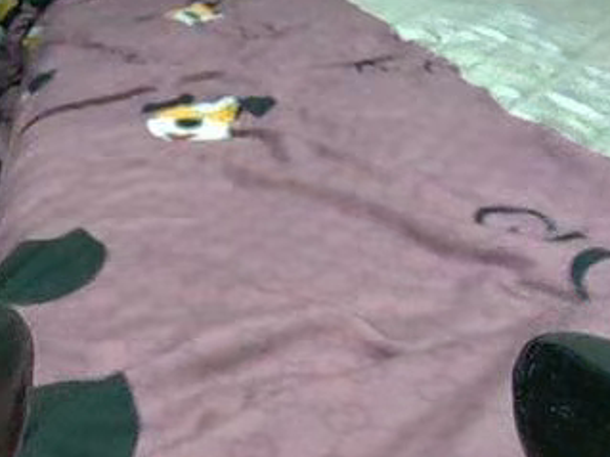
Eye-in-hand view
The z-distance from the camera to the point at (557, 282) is forty-one centimetres.
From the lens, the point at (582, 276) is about forty-one centimetres away.
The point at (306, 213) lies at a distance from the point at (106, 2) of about eighty-five centimetres.
